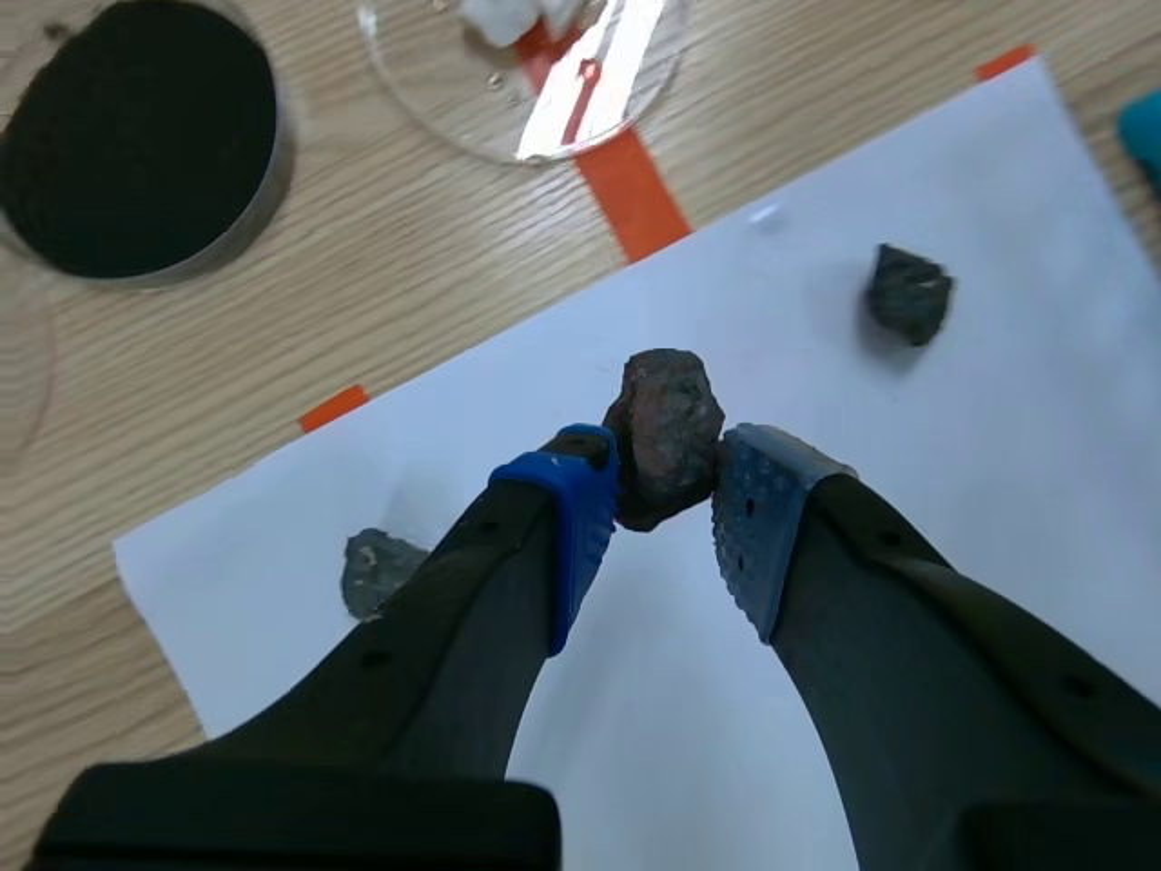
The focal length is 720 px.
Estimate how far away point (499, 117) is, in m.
0.201
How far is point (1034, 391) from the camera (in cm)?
20.3
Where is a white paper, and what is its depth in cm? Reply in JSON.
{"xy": [1016, 547], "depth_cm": 20.1}
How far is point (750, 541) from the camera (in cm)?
12.9
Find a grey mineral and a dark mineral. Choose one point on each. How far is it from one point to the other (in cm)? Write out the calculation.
Grey mineral: at (372, 572), depth ~ 17.4 cm
Dark mineral: at (906, 293), depth ~ 18.5 cm
Difference across the image ~ 15.3 cm
Depth difference = 18.5 - 17.4 = 1.1 cm
Straight-line distance = sqrt(difference across the image**2 + depth difference**2) = sqrt(15.3**2 + 1.1**2) = 15.3 cm
